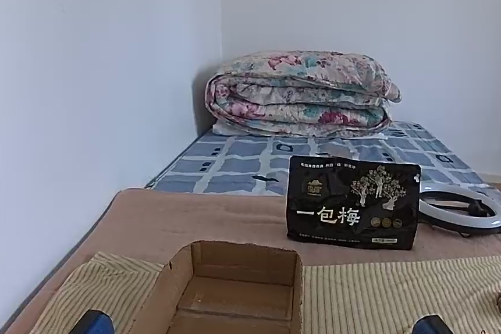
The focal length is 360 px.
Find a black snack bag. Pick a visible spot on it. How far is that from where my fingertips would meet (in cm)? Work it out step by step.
Where the fingertips would meet: pixel (257, 307), depth ≈ 13.1 cm
Black snack bag: pixel (340, 202), depth ≈ 61.6 cm
Forward = object depth − fingertip depth = 61.6 − 13.1 = 48.5 cm
Right of the fingertips ≈ 14.3 cm
Down from the fingertips ≈ -5.4 cm
Total distance = √(forward² + right² + down²) = √(48.5² + 14.3² + (-5.4)²) = 50.9 cm
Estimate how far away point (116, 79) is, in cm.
73.0
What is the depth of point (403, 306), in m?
0.471
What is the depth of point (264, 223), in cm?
70.3
